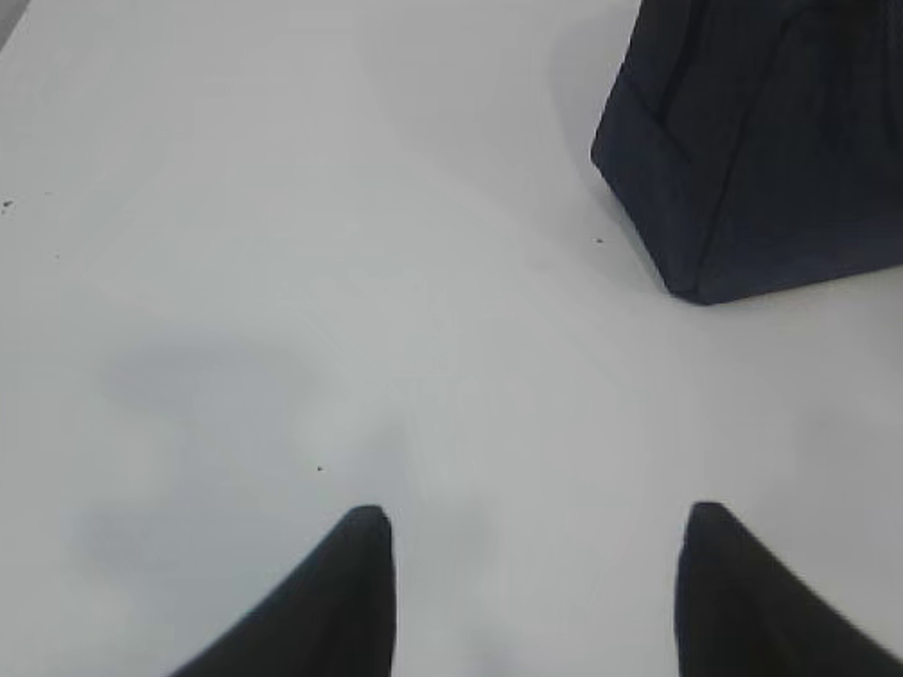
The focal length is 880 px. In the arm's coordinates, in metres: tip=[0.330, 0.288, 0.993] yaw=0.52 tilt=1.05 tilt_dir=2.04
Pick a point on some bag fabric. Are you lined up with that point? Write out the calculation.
Bag fabric: pixel (835, 105)
Where the gripper would land if lowered vertically: below the image
Error right in the image ≈ 0.137 m
Error up in the image ≈ 0.258 m
Image right, in the arm's axes = (cos(yaw), sin(yaw)) = (cos(0.52), sin(0.52)) = (0.868, 0.497)
Image up, in the arm's axes = (-sin(yaw), cos(yaw)) = (-0.497, 0.868)
Move = error right * image right + error up * image up = 0.137 * (0.868, 0.497) + 0.258 * (-0.497, 0.868) = (-0.009, 0.292) m
New position = tip + move = (0.330, 0.288) + (-0.009, 0.292) = (0.321, 0.580) m
Length of the move = sqrt((-0.009)^2 + 0.292^2) = 0.292 m
Lined up (within 0.02 m)? 0.292 >= 0.02, so no
